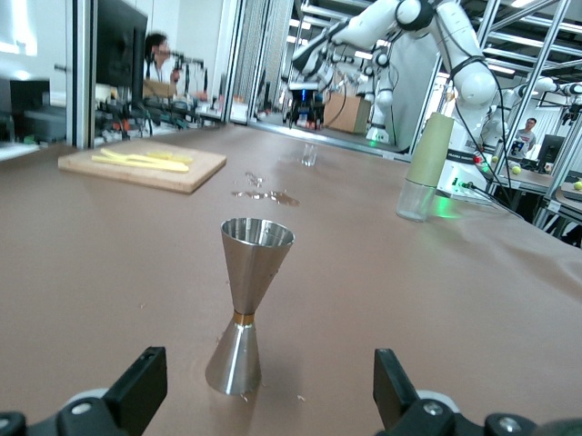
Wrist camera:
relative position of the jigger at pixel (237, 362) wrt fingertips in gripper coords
1.1 in to the left, 1.7 in down and 3.0 in forward.

